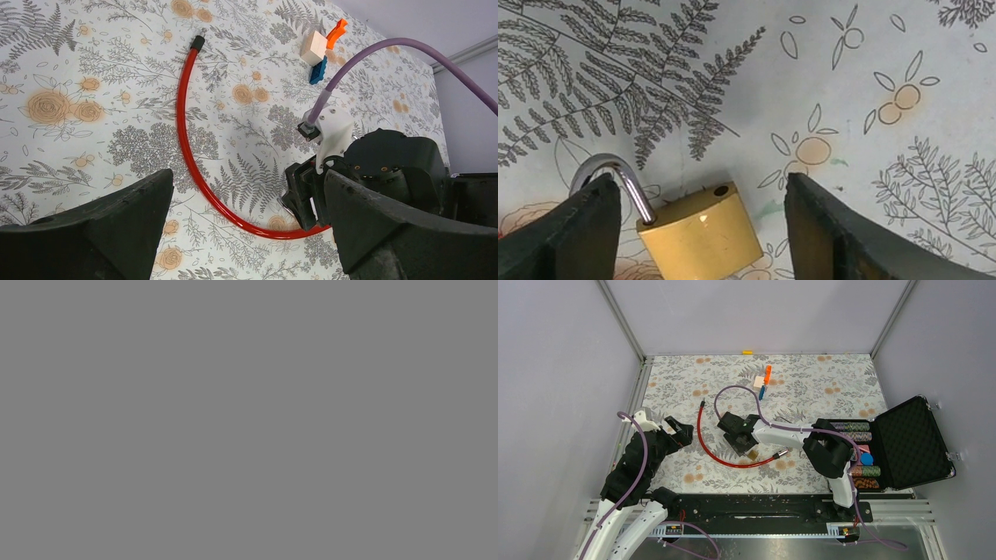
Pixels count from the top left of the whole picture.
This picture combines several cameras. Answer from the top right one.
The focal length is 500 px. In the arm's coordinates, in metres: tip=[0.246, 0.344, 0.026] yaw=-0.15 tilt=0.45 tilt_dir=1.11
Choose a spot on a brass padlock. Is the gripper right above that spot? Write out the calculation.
Brass padlock: at (698, 240)
Going straight down, the gripper lands at: (693, 150)
Error right in the image ≈ -0.001 m
Error up in the image ≈ -0.028 m
Image right, in the arm's axes = (cos(yaw), sin(yaw)) = (cos(-0.15), sin(-0.15)) = (0.989, -0.149)
Image up, in the arm's axes = (-sin(yaw), cos(yaw)) = (0.149, 0.989)
Move = error right × image right + error up × image up = -0.001 × (0.989, -0.149) + (-0.028) × (0.149, 0.989) = (-0.005, -0.028) m
New position = tip + move = (0.246, 0.344) + (-0.005, -0.028) = (0.241, 0.316) m
Length of the move = √((-0.005)² + (-0.028)²) = 0.028 m
Lined up (within 0.02 m)? 0.028 ≥ 0.02, so no
